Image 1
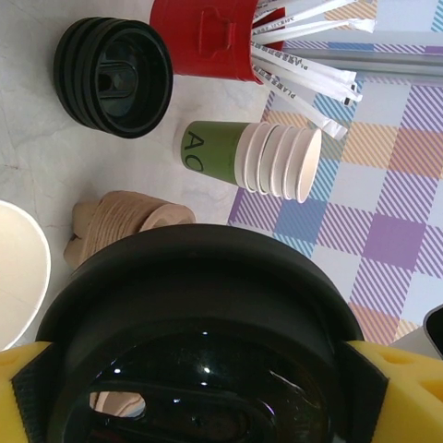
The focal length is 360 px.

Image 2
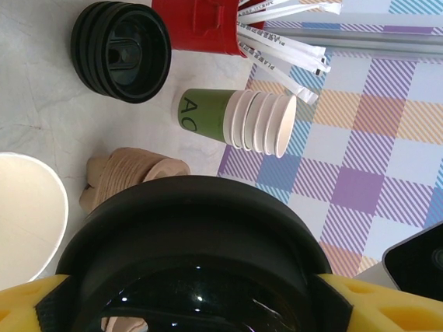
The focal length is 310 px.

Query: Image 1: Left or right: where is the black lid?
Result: Left.
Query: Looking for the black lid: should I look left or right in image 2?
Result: Left.
